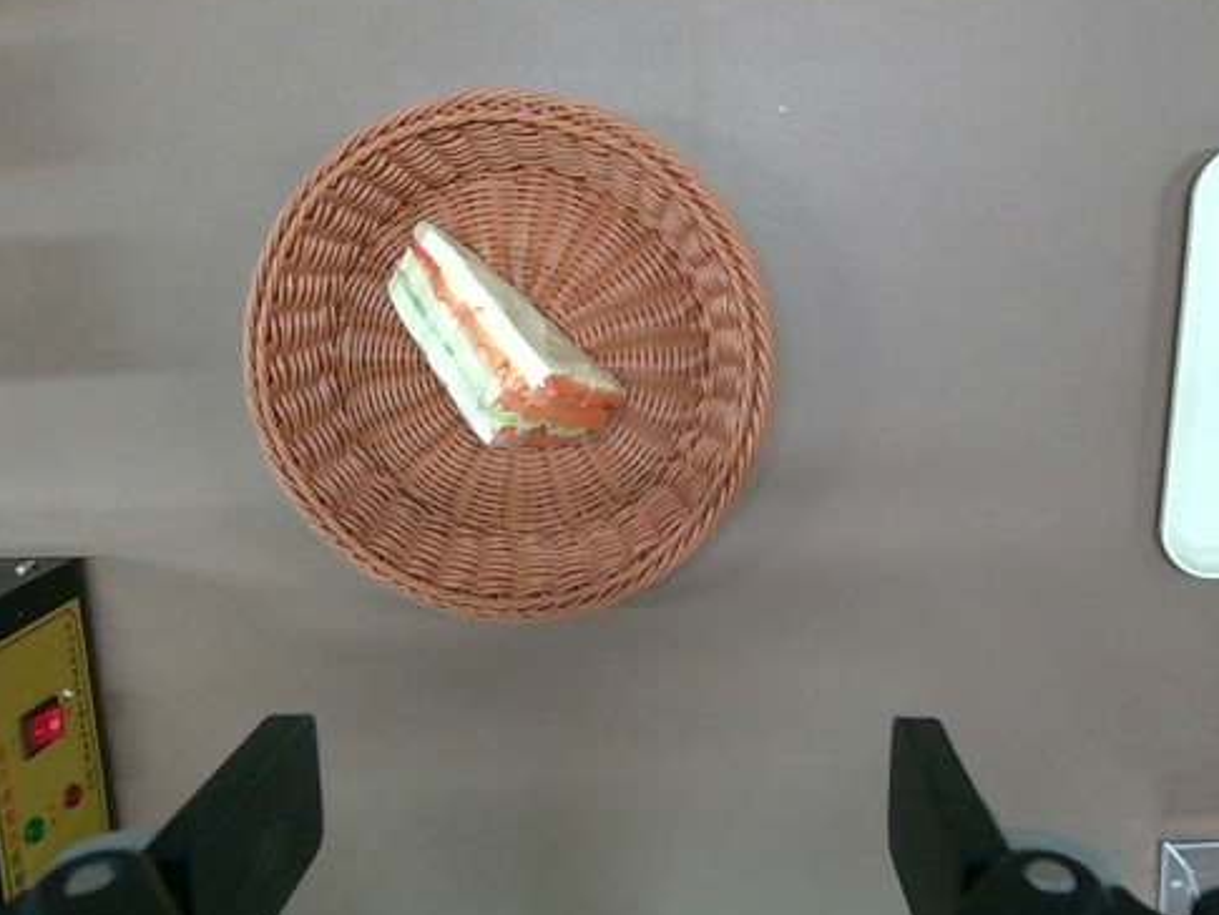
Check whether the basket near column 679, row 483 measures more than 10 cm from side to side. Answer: yes
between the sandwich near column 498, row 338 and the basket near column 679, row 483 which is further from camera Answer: the basket
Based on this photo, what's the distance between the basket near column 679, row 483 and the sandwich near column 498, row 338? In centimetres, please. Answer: 15.1 cm
